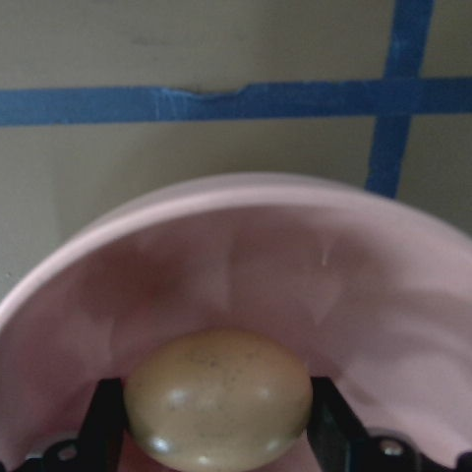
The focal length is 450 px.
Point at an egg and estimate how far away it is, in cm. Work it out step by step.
Position in the image: (217, 402)
Edge pixels: (125, 400), (311, 400)
Apparent size = 311 − 125 = 186 px
Actual size ≈ 5.6 cm
Distance = focal length × actual size / apparent size = 450 × 5.6 / 186 = 13.5 cm
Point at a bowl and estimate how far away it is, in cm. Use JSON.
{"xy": [353, 277], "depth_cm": 13.1}
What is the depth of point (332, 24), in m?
0.12
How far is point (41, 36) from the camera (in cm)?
11.8
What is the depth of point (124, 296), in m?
0.14
